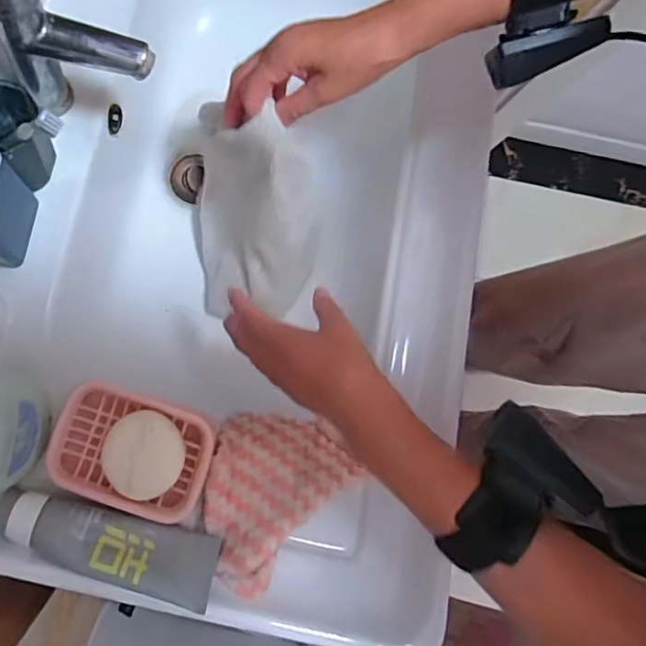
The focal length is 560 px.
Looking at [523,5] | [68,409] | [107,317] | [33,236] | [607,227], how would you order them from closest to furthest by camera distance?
1. [523,5]
2. [68,409]
3. [33,236]
4. [107,317]
5. [607,227]

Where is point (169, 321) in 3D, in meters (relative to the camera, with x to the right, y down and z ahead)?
(-0.170, -0.003, 0.582)

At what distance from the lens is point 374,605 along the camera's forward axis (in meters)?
0.466

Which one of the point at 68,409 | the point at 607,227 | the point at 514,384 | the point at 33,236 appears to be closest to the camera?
the point at 68,409

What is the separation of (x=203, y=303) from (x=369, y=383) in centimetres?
26.5

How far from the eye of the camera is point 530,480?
0.382m

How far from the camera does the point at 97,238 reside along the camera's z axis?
0.572 meters

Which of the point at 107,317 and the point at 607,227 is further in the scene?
the point at 607,227

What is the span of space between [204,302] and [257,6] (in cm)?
33.4

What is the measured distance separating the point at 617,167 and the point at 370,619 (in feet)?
4.423

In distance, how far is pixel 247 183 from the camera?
496mm

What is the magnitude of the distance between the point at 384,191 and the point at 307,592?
0.397 meters

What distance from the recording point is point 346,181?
0.623 metres

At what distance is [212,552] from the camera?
1.449ft

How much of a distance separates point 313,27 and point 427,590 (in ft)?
1.416

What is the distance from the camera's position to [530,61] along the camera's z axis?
0.404 m

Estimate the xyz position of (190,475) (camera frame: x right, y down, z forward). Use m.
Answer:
(-0.111, 0.120, 0.447)

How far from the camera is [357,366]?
40.1 cm

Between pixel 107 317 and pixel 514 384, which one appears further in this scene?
pixel 514 384

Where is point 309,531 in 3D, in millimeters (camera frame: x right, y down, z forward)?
(-19, 168, 484)

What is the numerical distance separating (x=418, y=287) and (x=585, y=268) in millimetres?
196

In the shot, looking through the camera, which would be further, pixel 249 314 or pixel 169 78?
pixel 169 78

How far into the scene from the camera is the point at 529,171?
4.755 feet
